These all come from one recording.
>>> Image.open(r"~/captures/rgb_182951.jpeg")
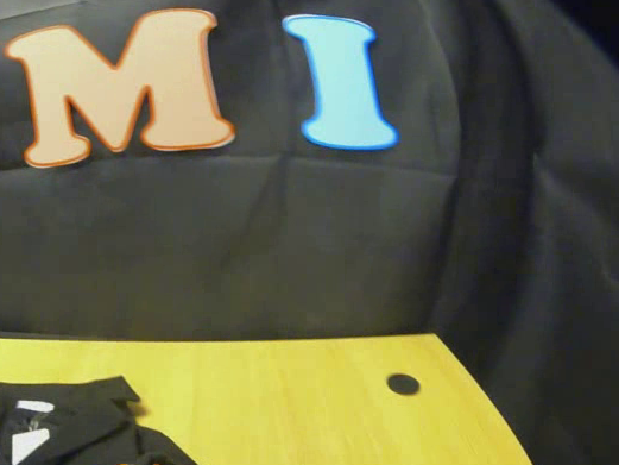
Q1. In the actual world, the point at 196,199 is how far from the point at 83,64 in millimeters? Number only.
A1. 327

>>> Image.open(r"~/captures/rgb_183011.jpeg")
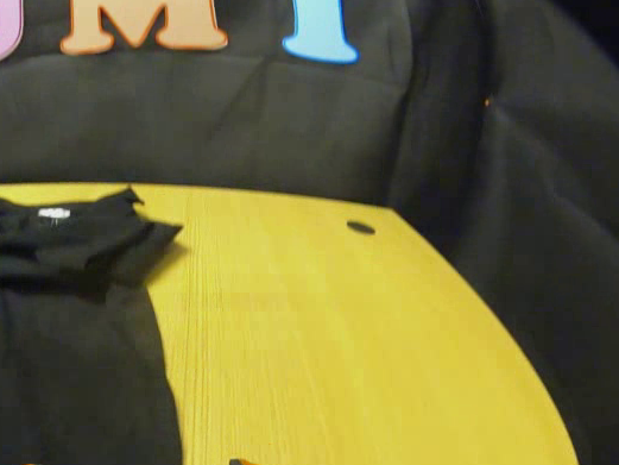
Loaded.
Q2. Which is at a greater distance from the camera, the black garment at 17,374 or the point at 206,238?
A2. point at 206,238

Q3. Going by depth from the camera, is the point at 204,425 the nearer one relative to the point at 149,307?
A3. Yes.

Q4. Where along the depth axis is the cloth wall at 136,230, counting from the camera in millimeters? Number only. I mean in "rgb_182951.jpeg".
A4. 617

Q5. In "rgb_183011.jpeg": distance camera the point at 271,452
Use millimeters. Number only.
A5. 210

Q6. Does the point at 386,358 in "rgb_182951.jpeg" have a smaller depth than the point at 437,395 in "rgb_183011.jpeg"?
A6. No.

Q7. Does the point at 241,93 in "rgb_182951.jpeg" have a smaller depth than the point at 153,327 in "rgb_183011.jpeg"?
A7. No.

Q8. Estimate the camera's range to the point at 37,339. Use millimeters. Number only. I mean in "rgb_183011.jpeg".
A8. 236

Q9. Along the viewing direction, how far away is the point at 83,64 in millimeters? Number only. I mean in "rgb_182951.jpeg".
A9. 535

